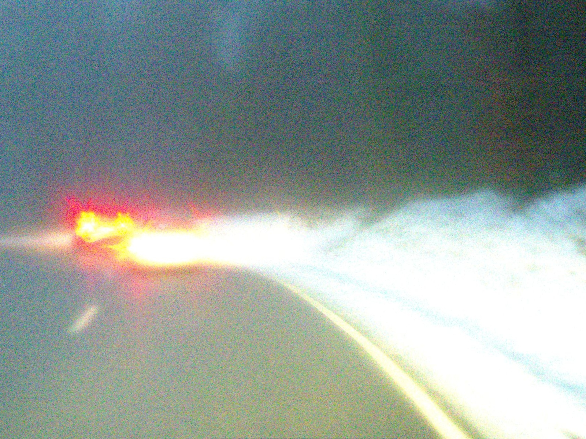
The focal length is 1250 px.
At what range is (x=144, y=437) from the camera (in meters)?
7.95

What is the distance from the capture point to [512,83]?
2283 centimetres

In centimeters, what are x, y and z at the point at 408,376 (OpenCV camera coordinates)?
(97, 131, 1050)

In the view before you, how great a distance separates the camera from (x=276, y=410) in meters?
9.06

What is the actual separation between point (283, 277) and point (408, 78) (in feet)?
37.5

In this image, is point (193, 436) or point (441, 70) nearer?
point (193, 436)

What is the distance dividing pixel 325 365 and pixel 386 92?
2624 centimetres

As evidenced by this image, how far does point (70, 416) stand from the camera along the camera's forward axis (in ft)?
29.0

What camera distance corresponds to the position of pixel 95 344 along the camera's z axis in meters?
13.6

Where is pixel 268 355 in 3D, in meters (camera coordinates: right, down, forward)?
(-0.25, 1.33, 12.35)

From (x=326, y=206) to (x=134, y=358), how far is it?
3314cm

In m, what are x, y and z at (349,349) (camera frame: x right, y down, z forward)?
(0.56, 1.27, 12.35)

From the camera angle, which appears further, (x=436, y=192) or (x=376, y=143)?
(x=376, y=143)

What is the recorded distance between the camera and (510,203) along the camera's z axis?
24.2 meters

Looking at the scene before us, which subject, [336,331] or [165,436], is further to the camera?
[336,331]

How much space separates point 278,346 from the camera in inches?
511

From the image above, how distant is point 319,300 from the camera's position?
19688 mm

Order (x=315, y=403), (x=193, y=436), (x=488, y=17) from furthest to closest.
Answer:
(x=488, y=17), (x=315, y=403), (x=193, y=436)

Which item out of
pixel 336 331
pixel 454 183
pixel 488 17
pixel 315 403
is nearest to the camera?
pixel 315 403

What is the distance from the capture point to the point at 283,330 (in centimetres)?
1442

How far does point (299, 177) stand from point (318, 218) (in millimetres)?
3877

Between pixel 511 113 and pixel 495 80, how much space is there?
3.57ft

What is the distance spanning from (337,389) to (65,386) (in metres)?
2.28
